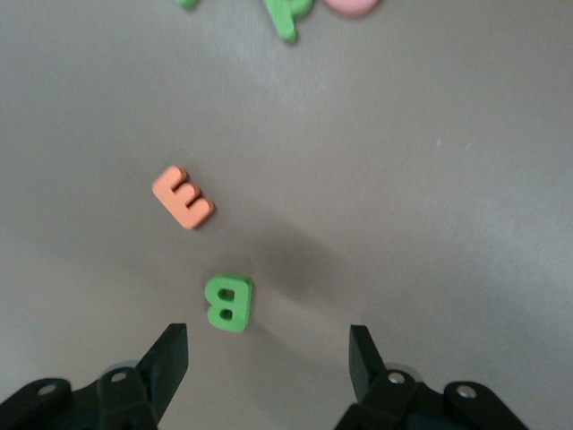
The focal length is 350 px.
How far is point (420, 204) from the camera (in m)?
0.178
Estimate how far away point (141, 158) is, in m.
0.196
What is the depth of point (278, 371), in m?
0.207
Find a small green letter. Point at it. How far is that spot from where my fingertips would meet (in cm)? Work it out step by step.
Where the fingertips would meet: pixel (267, 350), depth ≈ 16.4 cm
Small green letter: pixel (227, 291), depth ≈ 20.0 cm
Forward = object depth − fingertip depth = 20.0 − 16.4 = 3.6 cm
Right of the fingertips ≈ -2.5 cm
Down from the fingertips ≈ -2.0 cm
Distance = √(forward² + right² + down²) = √(3.6² + (-2.5)² + (-2.0)²) = 4.8 cm
